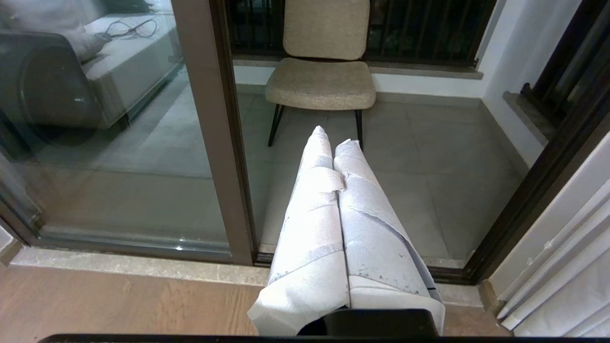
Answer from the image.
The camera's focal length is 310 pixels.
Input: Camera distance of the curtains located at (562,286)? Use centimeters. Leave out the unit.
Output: 91
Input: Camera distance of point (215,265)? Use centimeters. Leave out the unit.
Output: 140
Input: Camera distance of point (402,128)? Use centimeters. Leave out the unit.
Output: 222
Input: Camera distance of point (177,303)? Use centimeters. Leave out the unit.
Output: 126
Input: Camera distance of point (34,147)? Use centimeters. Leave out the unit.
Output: 107
